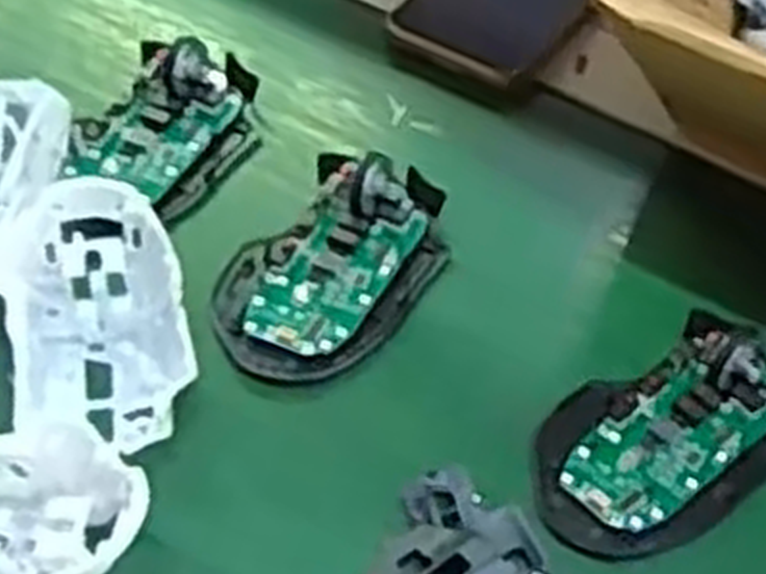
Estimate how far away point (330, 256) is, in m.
0.547
